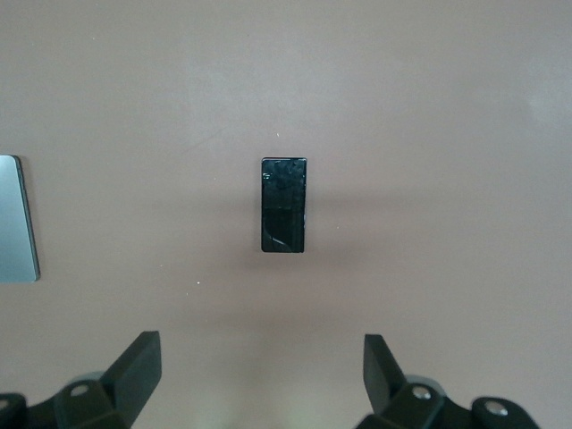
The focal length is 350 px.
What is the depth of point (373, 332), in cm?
62.2
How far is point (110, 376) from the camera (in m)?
0.115
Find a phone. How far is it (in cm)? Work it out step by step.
Pixel: (19, 258)
Edges: (19, 159), (19, 281)
Size in the image = 281 − 159 = 122 px
Physical size ≈ 20.5 cm
Distance from the camera = focal length × physical size ÷ size in the image = 350 × 20.5 ÷ 122 = 58.8 cm
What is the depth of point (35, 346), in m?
0.609
